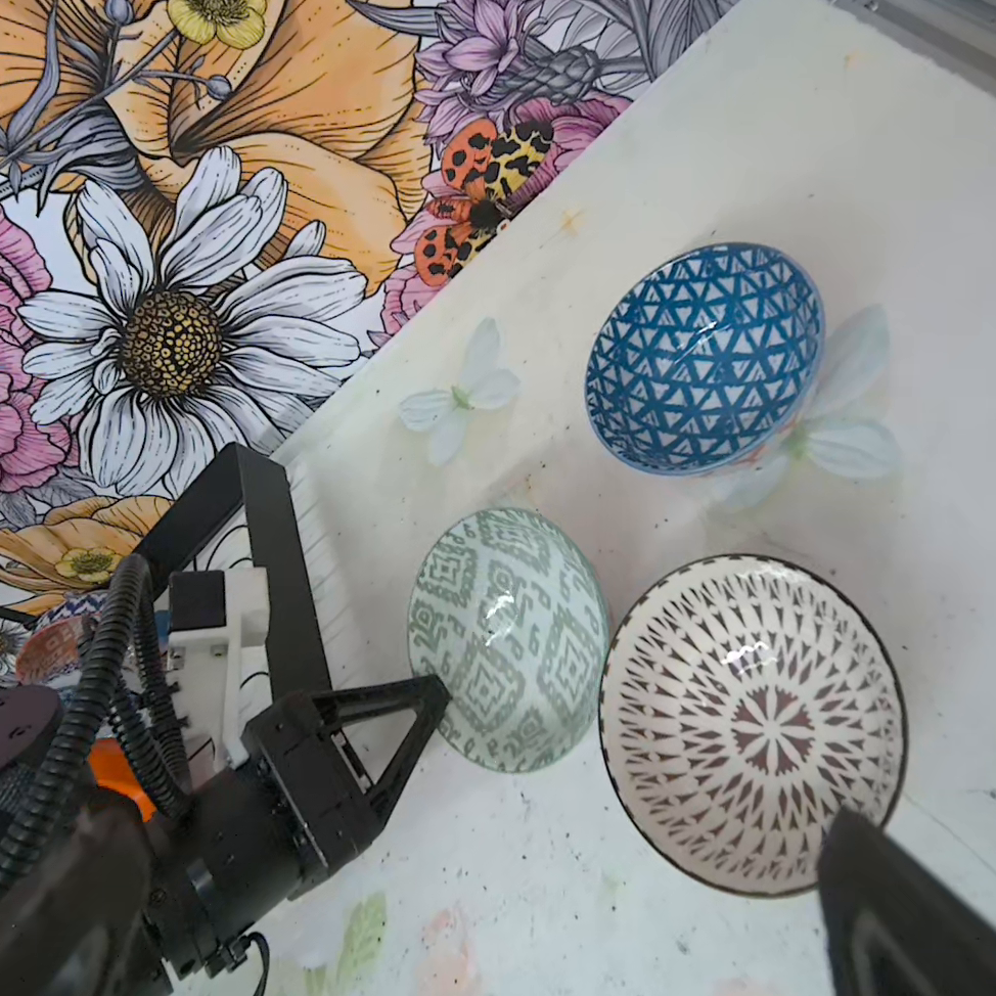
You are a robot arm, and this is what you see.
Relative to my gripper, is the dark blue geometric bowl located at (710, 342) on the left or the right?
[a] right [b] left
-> a
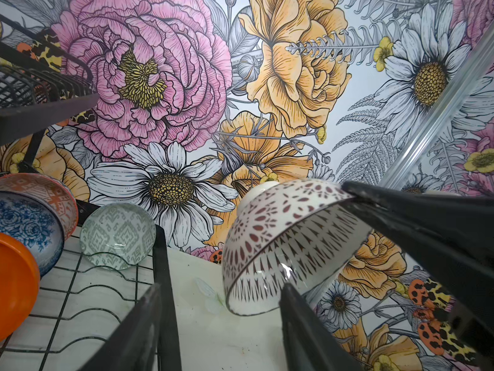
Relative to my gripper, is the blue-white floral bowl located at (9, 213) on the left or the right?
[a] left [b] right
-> a
